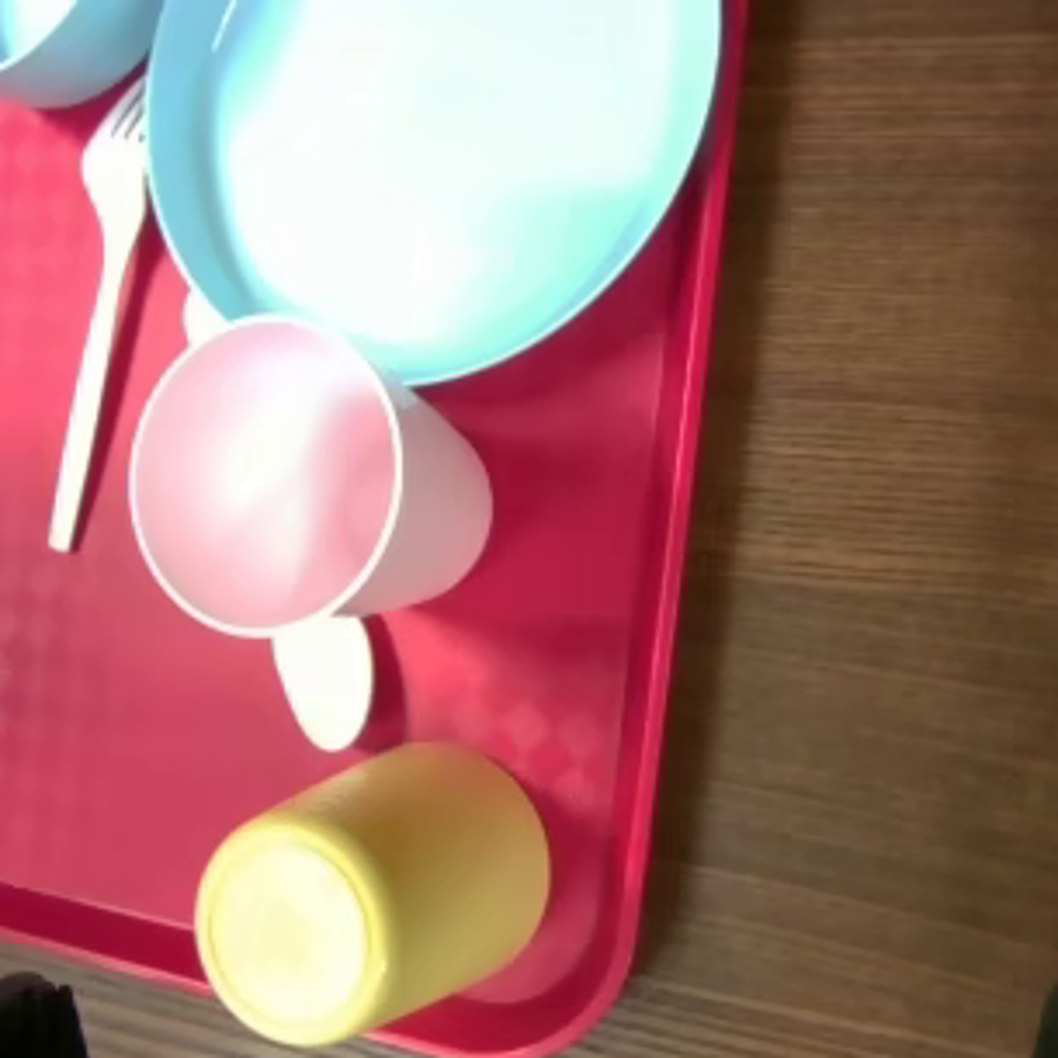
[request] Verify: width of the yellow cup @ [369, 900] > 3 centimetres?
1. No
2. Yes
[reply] 2.
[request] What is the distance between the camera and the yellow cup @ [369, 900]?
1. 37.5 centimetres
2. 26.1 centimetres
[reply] 2.
